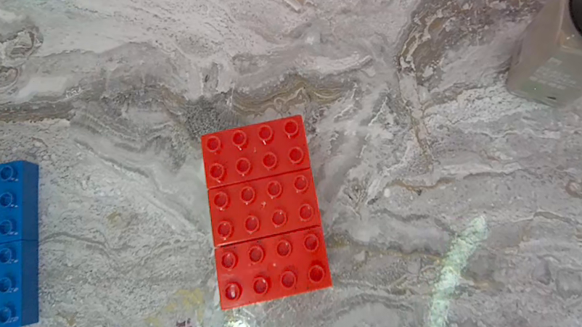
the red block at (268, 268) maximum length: 6.3 cm
